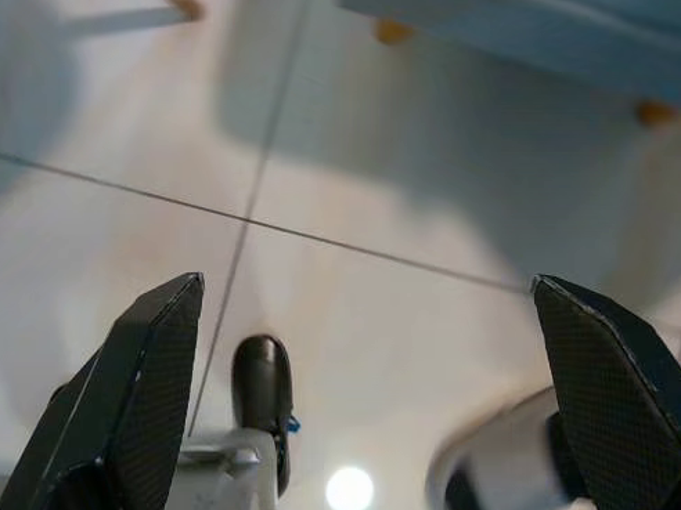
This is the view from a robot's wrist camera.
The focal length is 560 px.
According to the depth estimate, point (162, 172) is 0.661m from the camera.
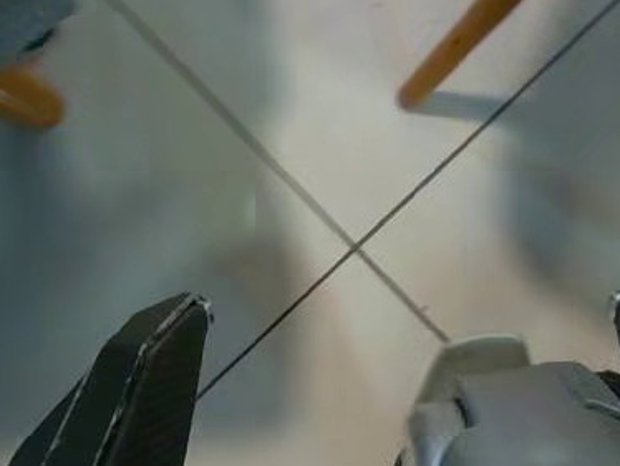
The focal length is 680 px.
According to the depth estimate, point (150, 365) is 0.086m from the camera.
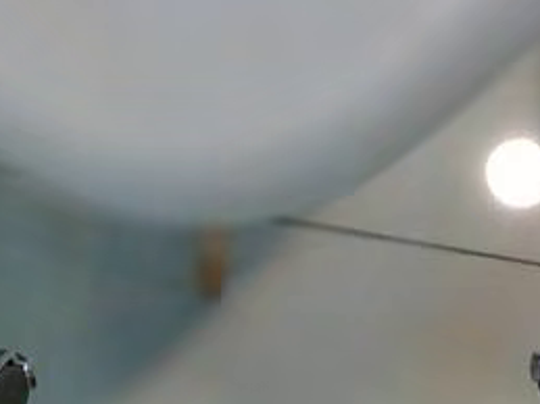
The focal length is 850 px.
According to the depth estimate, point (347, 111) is 0.294m from the camera.
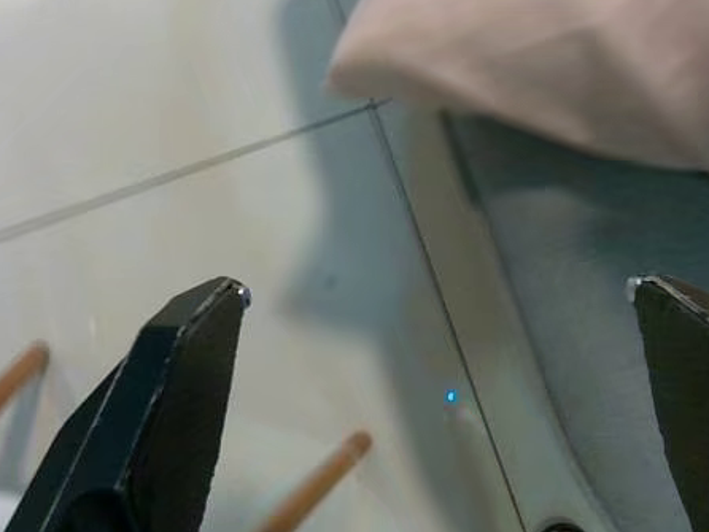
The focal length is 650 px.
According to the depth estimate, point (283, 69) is 0.705m from the camera.
